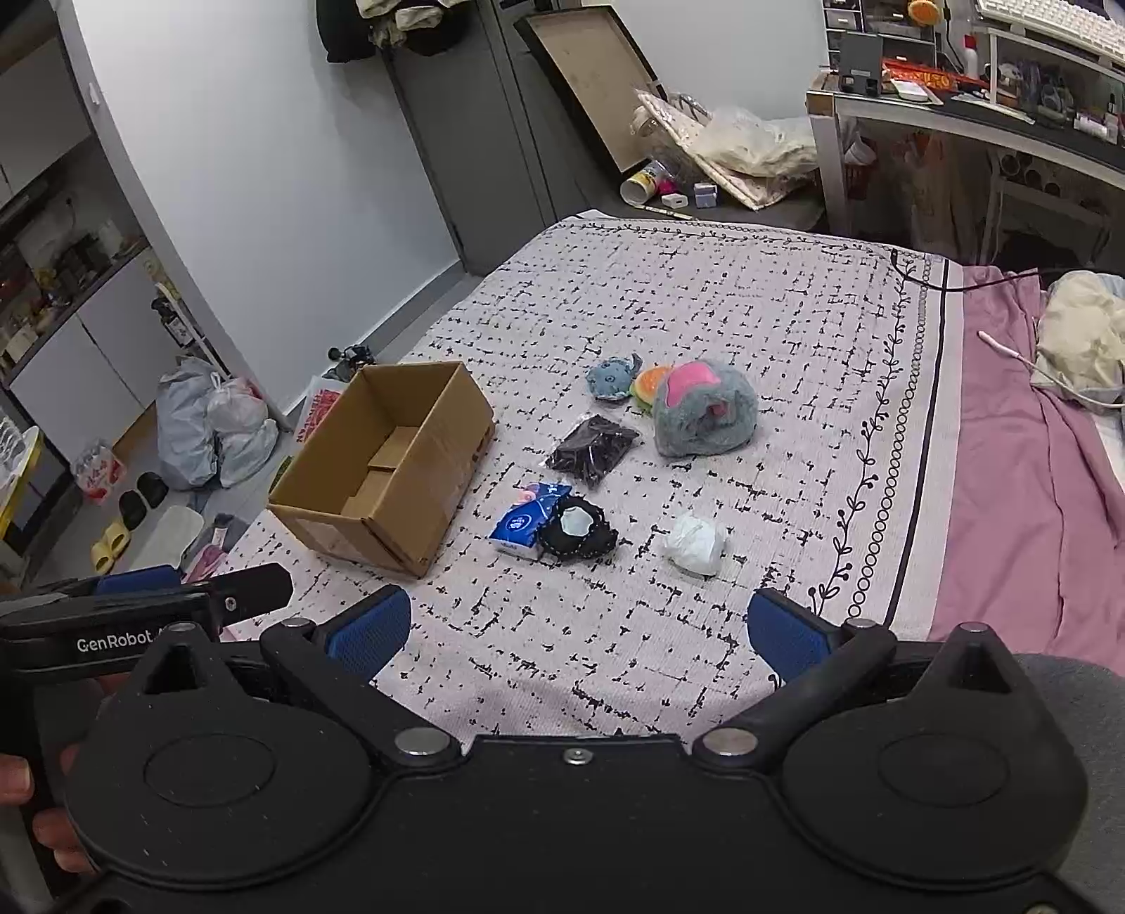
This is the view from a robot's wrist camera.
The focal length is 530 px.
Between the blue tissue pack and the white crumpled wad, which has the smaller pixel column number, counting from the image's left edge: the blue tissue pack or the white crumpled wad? the blue tissue pack
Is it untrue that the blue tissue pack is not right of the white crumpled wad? no
